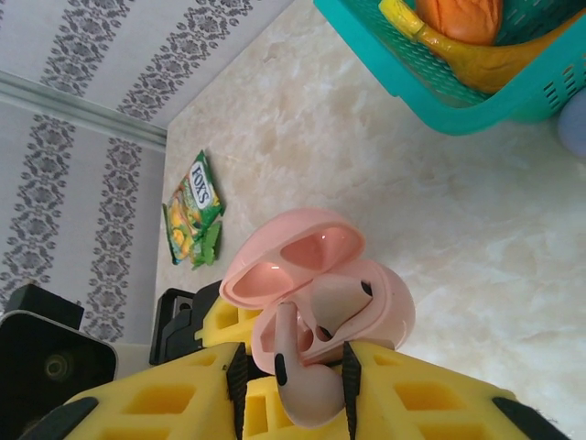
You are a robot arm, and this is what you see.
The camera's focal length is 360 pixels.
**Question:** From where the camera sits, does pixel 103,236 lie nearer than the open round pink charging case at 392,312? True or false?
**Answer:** False

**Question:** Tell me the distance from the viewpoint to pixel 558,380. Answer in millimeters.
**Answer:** 217 millimeters

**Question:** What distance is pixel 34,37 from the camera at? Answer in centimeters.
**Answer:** 56.2 centimeters

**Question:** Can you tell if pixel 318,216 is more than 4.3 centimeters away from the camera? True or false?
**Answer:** True

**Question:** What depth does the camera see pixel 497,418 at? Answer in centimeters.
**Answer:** 5.7 centimeters

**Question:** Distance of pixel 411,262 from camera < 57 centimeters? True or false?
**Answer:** True

